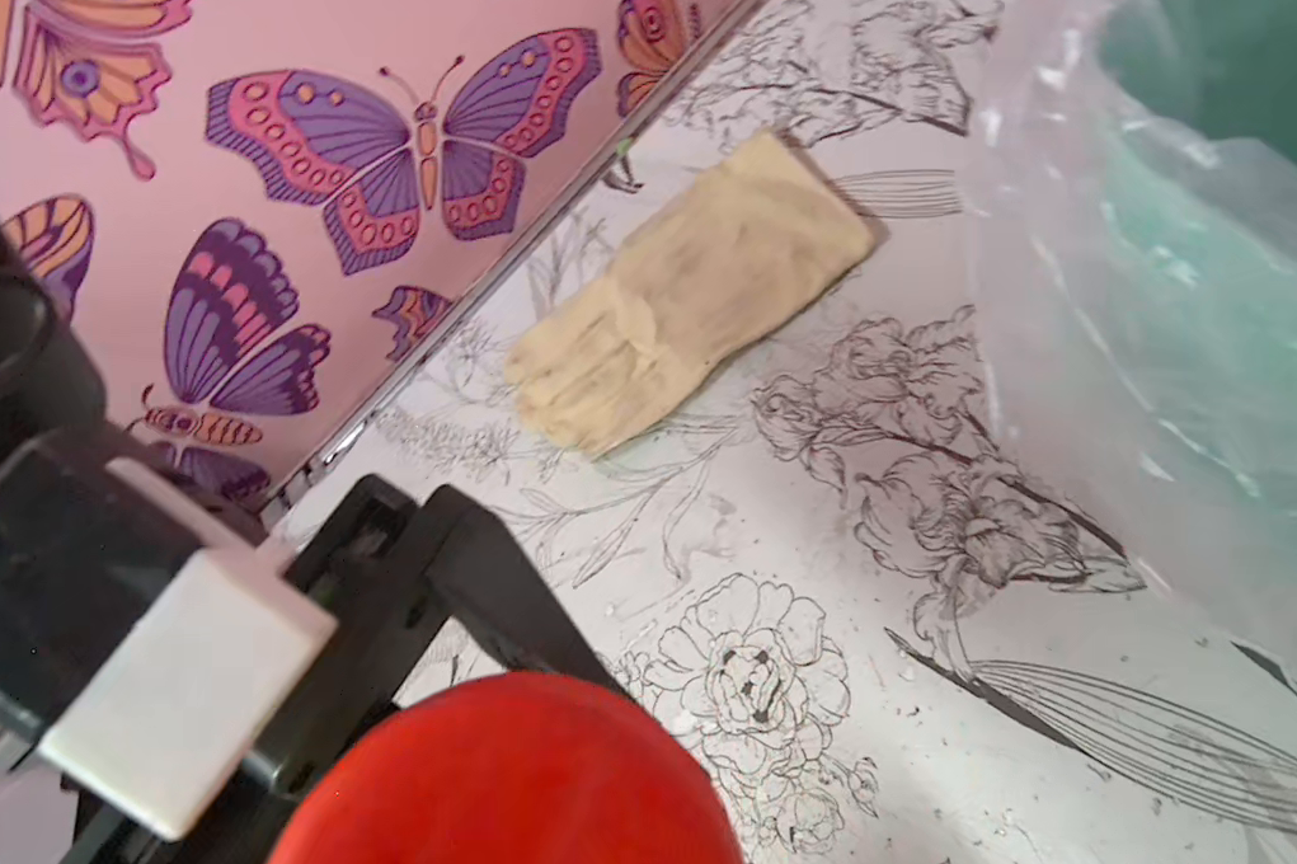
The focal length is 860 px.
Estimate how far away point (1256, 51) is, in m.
0.25
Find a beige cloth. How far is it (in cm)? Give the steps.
Location: (756, 236)
Opposite edges: (530, 424), (825, 181)
Span in pixels = sqrt((825 - 530)^2 + (424 - 181)^2) = 382 px
Real span ≈ 24.2 cm
Depth = focal length * real span / span in pixels = 860 * 24.2 / 382 = 54.5 cm
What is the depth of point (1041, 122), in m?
0.18
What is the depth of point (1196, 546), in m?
0.19
